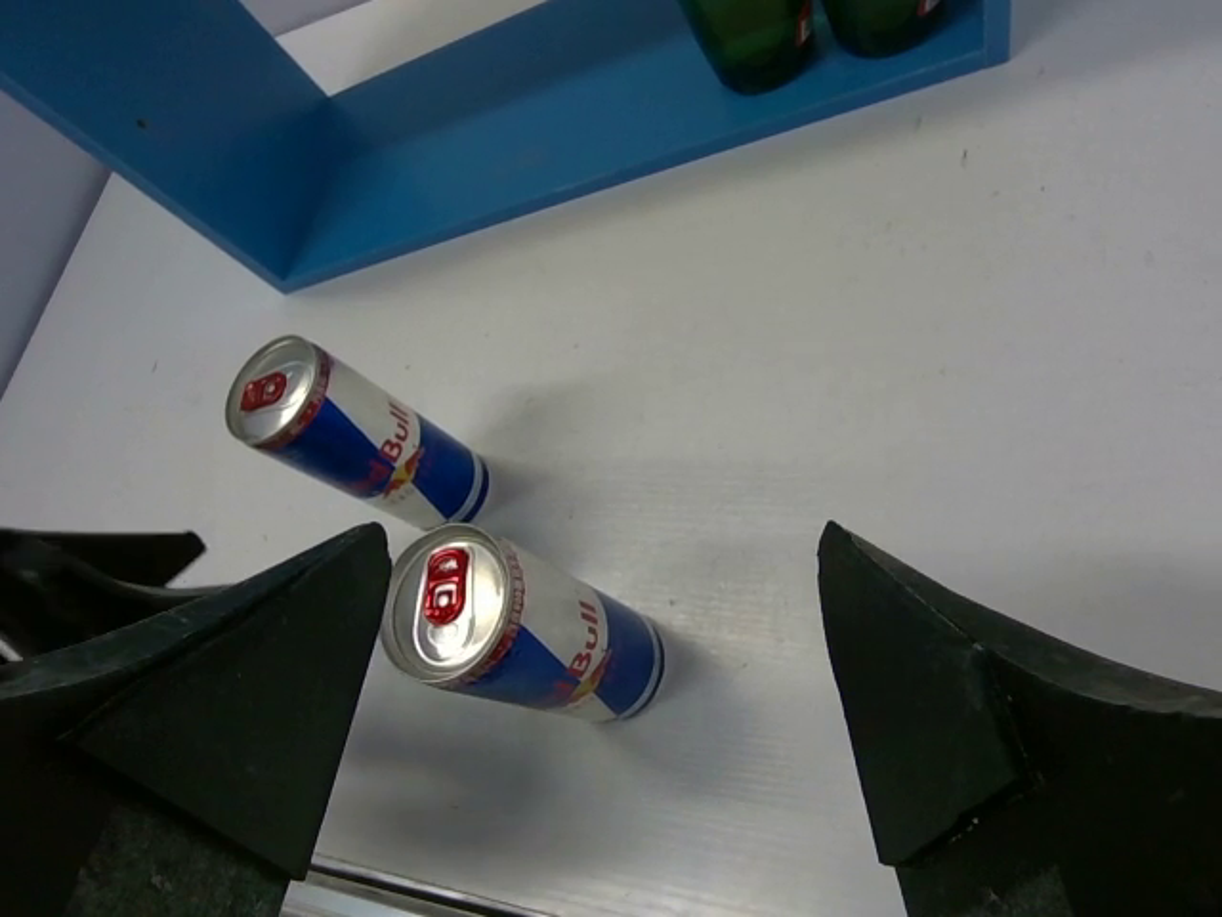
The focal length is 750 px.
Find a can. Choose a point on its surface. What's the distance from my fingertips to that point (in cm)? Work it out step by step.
Where the fingertips would meet: at (599, 547), depth ~ 14.9 cm
Can: at (485, 621), depth ~ 23.0 cm
Forward = object depth - fingertip depth = 23.0 - 14.9 = 8.1 cm
Right of the fingertips ~ -3.8 cm
Down from the fingertips ~ 3.3 cm
Total distance = sqrt(forward**2 + right**2 + down**2) = sqrt(8.1**2 + (-3.8)**2 + 3.3**2) = 9.5 cm
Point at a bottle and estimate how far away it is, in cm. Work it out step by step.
Position in the image: (757, 42)
Edge pixels: (701, 46), (812, 46)
Apparent span = 812 - 701 = 111 px
Real span ~ 6.3 cm
Depth = focal length * real span / apparent span = 750 * 6.3 / 111 = 42.6 cm
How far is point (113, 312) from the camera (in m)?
0.676
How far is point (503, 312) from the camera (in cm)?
46.9
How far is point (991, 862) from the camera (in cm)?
7.9
